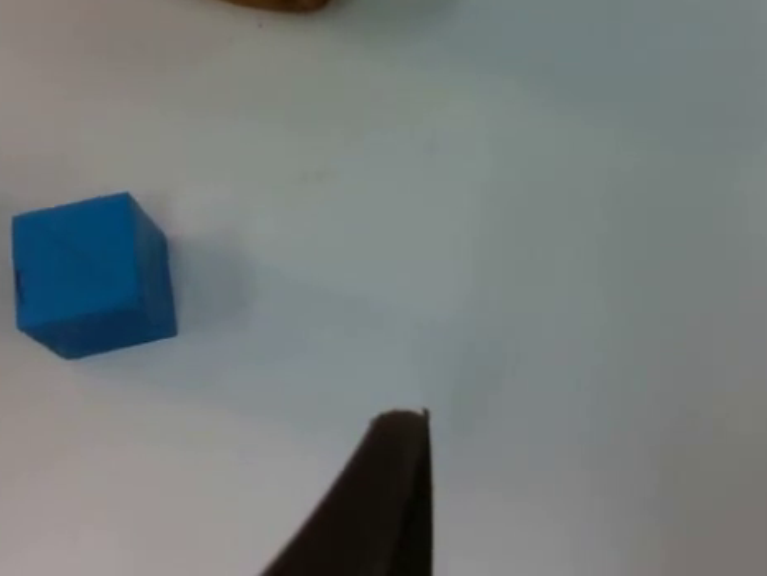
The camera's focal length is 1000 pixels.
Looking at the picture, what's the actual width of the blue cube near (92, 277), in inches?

Close to 2.6 in.

